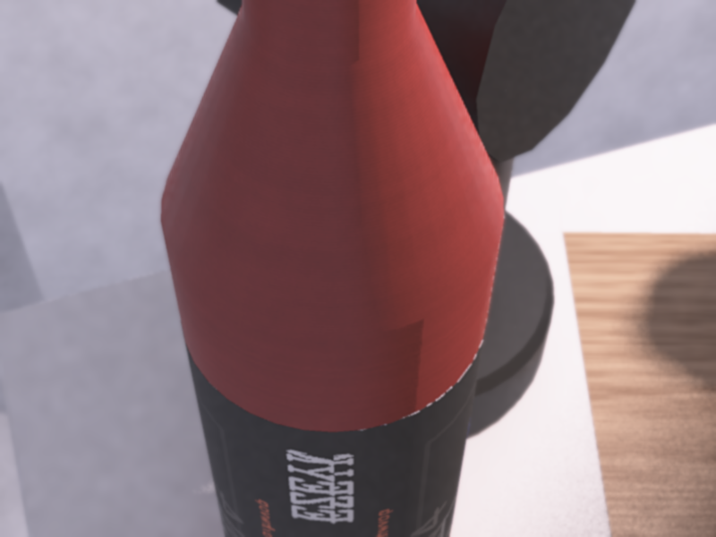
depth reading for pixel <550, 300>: 16 in
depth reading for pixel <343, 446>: 9 in
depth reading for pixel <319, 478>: 10 in
